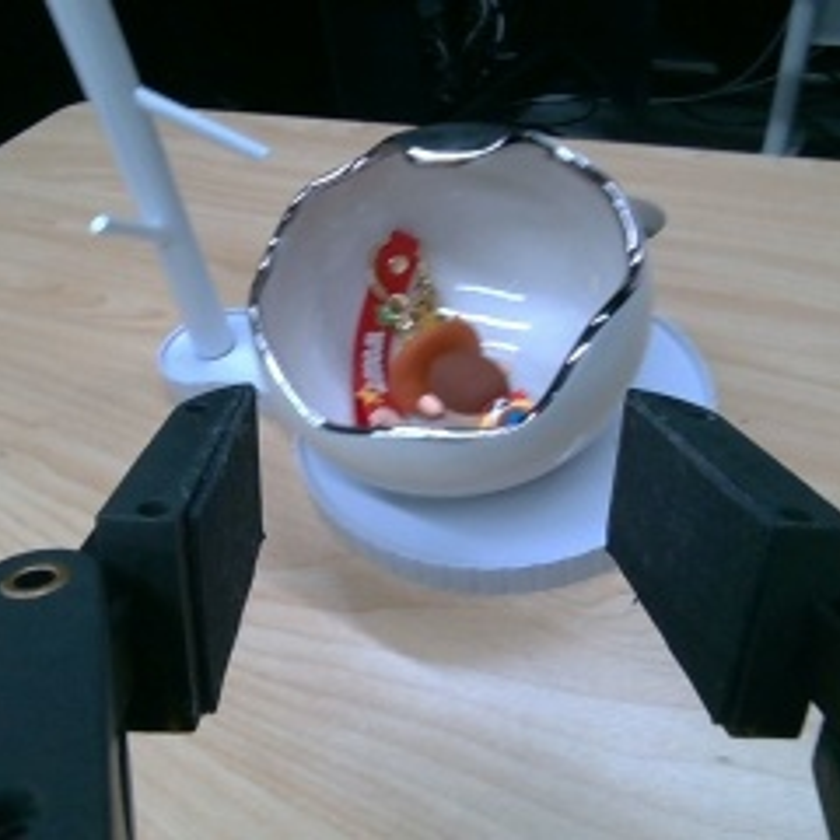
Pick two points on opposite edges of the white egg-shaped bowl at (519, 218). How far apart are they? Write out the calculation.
Actual size ≈ 12.4 cm
Opposite edges: (451, 127), (451, 495)
Size in pixels = 495 - 127 = 368 px
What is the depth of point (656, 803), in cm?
21.0
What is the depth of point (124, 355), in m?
0.410
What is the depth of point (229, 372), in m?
0.360
